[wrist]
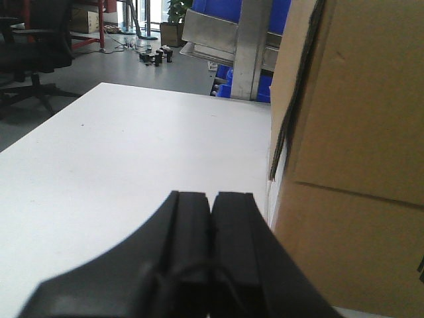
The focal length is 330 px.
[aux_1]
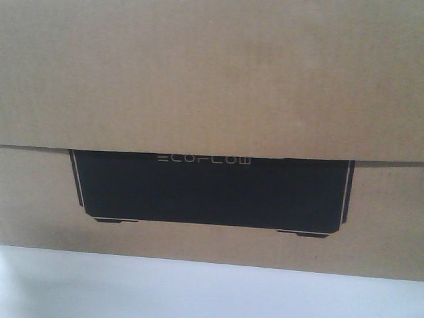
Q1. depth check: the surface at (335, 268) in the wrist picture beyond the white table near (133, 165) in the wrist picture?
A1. No.

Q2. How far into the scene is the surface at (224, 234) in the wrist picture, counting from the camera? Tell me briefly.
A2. Somewhere near 8.5 cm.

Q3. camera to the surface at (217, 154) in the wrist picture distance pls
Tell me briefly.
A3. Approximately 53.5 cm.

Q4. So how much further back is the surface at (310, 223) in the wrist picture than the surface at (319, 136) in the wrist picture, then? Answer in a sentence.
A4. My estimate is 3.4 cm.

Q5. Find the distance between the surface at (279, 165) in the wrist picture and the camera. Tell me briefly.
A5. About 27.5 cm.

